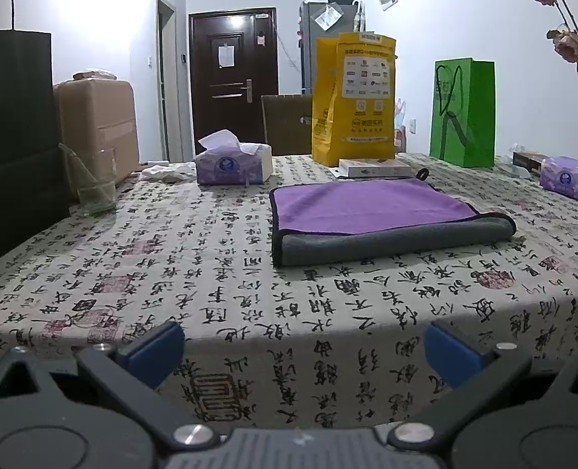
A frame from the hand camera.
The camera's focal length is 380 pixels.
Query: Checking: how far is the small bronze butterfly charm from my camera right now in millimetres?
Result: I'd need a view that shows the small bronze butterfly charm, and this one doesn't.
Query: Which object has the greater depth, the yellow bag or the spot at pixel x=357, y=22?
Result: That would be the spot at pixel x=357, y=22.
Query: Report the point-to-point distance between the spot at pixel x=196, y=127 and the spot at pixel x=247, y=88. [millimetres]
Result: Close to 870 mm.
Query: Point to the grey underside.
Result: x=375, y=243
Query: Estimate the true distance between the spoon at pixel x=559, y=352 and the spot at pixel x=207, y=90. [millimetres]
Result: No spoon in view, so I can't say.
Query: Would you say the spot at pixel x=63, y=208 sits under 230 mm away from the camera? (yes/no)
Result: no
